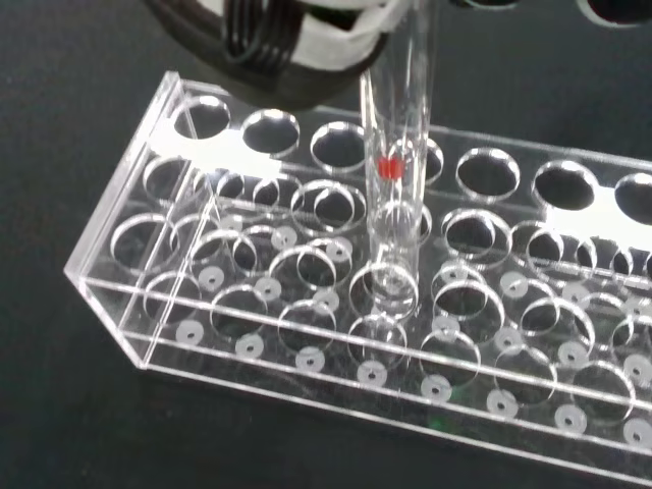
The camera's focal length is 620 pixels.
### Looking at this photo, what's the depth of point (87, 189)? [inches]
11.1 in.

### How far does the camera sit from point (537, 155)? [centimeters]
20.0 cm.

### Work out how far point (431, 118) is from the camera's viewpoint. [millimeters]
304 mm.

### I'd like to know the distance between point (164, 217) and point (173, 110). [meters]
0.036 m.

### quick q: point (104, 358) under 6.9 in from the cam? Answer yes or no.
No.

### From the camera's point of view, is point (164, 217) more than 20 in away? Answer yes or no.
No.

